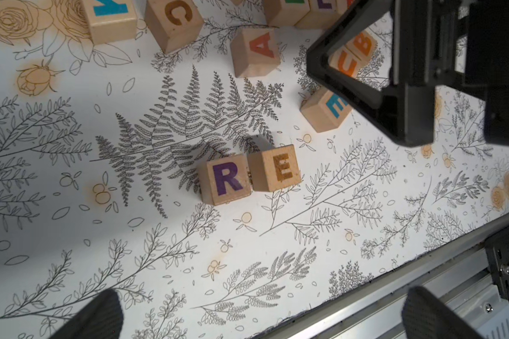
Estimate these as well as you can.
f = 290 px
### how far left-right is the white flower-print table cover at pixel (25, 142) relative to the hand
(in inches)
6 inches to the left, more or less.

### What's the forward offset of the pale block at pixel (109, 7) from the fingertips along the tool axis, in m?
That'd be 0.14 metres.

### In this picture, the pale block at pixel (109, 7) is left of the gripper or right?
Hmm, left.

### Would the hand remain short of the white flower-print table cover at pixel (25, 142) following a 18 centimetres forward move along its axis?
Nope

